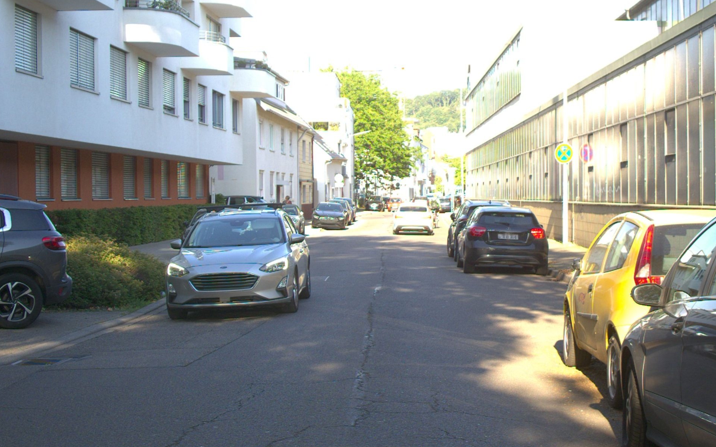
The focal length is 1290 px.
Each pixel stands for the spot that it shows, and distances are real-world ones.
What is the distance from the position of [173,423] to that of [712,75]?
15.9m

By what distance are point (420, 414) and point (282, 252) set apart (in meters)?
8.96

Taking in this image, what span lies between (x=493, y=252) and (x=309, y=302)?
30.9 feet

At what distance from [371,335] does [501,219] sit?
12.7 m

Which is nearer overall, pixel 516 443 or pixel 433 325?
pixel 516 443

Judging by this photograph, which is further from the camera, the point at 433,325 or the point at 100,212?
the point at 100,212

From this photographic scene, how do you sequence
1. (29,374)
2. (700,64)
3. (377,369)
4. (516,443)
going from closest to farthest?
(516,443)
(377,369)
(29,374)
(700,64)

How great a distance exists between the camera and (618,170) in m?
32.5

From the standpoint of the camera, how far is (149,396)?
10.5 m

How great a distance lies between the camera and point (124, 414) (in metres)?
9.68

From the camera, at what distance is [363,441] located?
8.24 m

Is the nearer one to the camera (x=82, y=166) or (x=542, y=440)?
(x=542, y=440)

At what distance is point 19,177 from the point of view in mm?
33226

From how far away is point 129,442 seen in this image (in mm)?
8522

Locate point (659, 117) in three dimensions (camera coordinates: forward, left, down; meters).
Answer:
(27.73, -6.50, -2.27)

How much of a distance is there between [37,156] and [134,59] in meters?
6.09

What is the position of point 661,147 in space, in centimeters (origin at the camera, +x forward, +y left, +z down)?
(2754, -650, -163)

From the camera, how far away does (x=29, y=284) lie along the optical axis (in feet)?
53.1

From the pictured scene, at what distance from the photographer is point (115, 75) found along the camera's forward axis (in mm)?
36769

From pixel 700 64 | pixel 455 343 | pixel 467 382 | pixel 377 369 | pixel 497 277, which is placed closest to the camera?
pixel 467 382

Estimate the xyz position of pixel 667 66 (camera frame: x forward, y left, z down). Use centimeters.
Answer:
(2655, -640, -323)

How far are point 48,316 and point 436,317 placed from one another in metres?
5.02

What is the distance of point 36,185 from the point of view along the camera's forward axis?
34502mm
